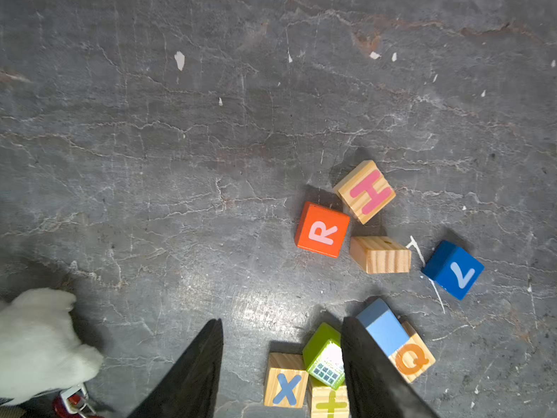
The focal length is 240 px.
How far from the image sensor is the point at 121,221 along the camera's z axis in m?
0.165

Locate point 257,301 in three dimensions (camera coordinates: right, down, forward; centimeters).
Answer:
(-1.6, 6.4, 18.0)

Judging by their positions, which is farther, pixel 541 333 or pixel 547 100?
pixel 541 333

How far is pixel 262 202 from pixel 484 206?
173 mm

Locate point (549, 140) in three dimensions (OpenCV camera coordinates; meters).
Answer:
(0.210, -0.049, 0.178)

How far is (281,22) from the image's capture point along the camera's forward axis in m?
0.152

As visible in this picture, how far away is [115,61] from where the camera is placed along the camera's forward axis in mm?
150

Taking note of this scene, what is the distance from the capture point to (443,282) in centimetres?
17.3

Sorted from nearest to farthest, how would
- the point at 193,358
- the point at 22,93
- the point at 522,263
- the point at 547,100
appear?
the point at 193,358 → the point at 22,93 → the point at 547,100 → the point at 522,263

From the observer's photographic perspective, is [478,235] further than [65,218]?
Yes

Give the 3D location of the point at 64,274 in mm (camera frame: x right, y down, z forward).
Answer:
(-148, 42, 168)

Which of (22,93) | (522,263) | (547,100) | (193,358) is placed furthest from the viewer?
(522,263)

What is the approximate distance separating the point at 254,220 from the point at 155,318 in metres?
0.099

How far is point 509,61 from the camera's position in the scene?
0.166m

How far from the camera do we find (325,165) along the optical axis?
0.553 ft

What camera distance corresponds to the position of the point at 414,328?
0.194 m

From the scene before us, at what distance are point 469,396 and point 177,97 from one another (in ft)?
1.069

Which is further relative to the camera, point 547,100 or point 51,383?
point 547,100

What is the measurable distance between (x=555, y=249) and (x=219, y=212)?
0.896 ft

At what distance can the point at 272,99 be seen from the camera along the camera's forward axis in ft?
0.523

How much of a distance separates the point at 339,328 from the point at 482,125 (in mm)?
180

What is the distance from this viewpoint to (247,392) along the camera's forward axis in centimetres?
19.1

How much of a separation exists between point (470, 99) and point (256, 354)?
0.785ft
